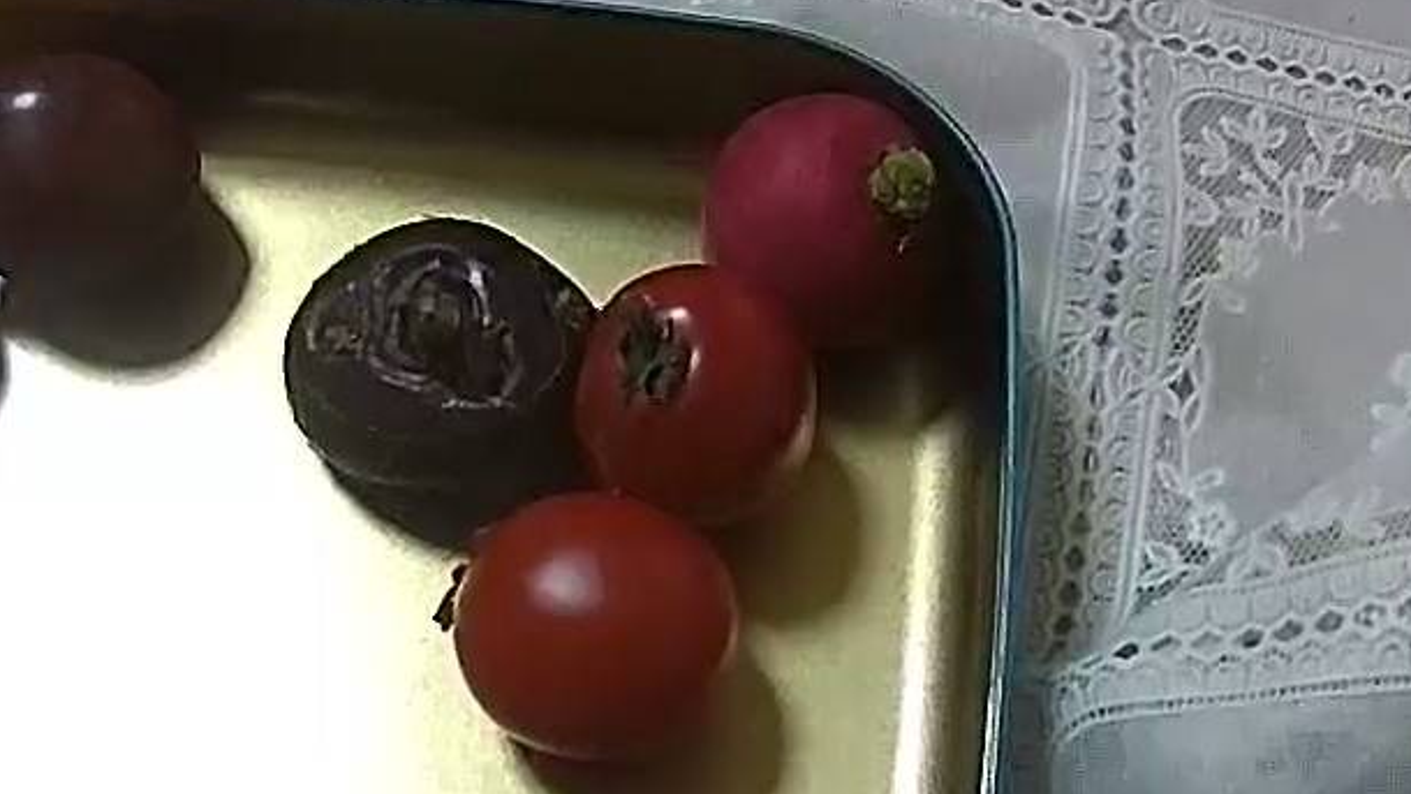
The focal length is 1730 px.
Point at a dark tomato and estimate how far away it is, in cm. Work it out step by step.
Location: (591, 614)
Endpoints: (468, 560), (710, 691)
Size in pixels = √((710 − 468)² + (691 − 560)²) = 275 px
Actual size ≈ 3.5 cm
Distance from the camera = focal length × actual size / size in pixels = 1730 × 3.5 / 275 = 22.0 cm
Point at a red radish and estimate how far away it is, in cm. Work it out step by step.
Location: (822, 195)
Endpoints: (818, 96), (827, 348)
Size in pixels = √((827 − 818)² + (348 − 96)²) = 252 px
Actual size ≈ 3.6 cm
Distance from the camera = focal length × actual size / size in pixels = 1730 × 3.6 / 252 = 24.7 cm
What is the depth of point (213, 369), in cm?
25.9
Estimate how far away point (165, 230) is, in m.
0.258
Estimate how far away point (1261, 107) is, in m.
0.254
